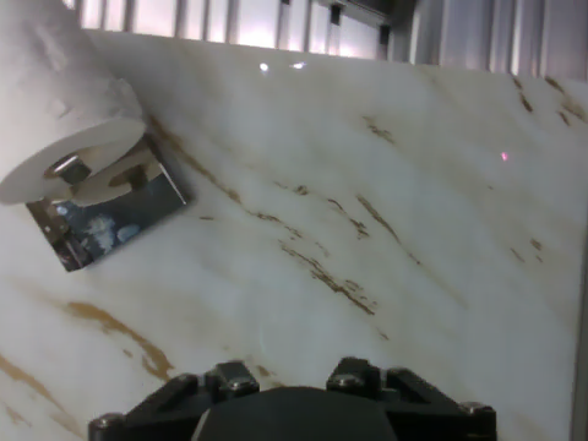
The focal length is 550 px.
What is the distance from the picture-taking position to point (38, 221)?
420 millimetres

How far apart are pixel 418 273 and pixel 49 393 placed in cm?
29.6

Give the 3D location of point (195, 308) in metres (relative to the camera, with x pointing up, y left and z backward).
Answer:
(-0.067, 0.076, -0.427)

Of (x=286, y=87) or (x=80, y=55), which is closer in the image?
(x=80, y=55)

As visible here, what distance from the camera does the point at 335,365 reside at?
1.394 ft

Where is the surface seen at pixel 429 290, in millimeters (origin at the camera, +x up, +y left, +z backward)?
(-54, -104, -425)

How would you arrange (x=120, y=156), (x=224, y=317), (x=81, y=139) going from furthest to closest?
(x=224, y=317)
(x=120, y=156)
(x=81, y=139)

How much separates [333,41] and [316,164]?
9.8cm

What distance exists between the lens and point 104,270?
0.429 m

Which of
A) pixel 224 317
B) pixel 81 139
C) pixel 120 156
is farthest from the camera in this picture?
pixel 224 317

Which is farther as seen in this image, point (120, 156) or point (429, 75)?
point (429, 75)

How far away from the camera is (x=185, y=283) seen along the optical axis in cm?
42.8

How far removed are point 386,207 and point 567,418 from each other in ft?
0.690

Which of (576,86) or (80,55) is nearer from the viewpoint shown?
(80,55)

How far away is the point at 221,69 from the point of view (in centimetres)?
43.1

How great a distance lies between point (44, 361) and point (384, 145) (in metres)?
0.308

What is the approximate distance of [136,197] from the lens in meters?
0.423

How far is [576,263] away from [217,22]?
33.5cm

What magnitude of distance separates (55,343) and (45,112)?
19.4 centimetres

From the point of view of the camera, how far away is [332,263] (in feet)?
1.401

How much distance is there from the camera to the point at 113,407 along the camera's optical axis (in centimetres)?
42.6

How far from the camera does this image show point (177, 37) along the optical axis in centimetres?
43.4

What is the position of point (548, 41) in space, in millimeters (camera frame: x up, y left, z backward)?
(141, -199, -432)
